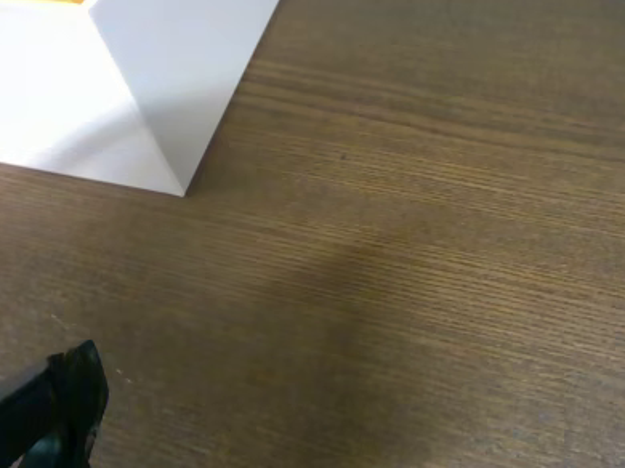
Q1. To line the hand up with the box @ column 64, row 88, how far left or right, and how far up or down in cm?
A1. left: 11.1 cm, then up: 2.0 cm

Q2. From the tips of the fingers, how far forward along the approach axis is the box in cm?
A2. about 12.0 cm

